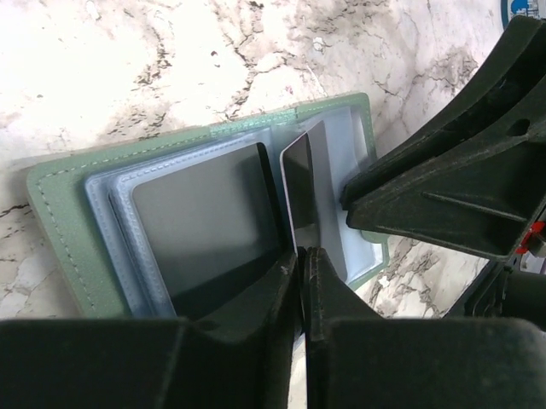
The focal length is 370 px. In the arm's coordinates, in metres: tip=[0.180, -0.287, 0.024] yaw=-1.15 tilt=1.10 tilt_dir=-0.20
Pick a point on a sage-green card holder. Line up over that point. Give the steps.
Sage-green card holder: at (333, 118)
Where the gripper would land: (271, 249)
Gap right in the picture ≈ 0.037 m
Gap up in the picture ≈ 0.060 m
Picture right, in the arm's axes = (cos(yaw), sin(yaw)) = (cos(-1.15), sin(-1.15)) = (0.408, -0.913)
Picture up, in the arm's axes = (-sin(yaw), cos(yaw)) = (0.913, 0.408)
Move = gap right * picture right + gap up * picture up = 0.037 * (0.408, -0.913) + 0.060 * (0.913, 0.408) = (0.070, -0.009) m
Target = tip + move = (0.180, -0.287) + (0.070, -0.009) = (0.250, -0.296) m
Distance to move = sqrt(0.070^2 + (-0.009)^2) = 0.071 m
Already lined up (within 0.02 m)? 0.071 >= 0.02, so no
